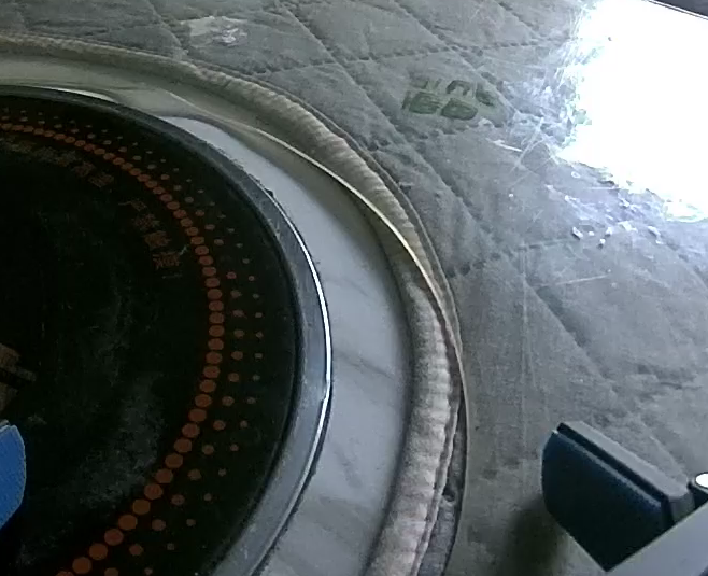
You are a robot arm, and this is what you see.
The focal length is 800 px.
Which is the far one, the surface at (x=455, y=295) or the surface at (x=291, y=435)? surface at (x=455, y=295)
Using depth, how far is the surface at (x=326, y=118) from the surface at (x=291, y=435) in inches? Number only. 5.0
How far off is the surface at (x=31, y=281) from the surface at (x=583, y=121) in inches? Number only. 7.8
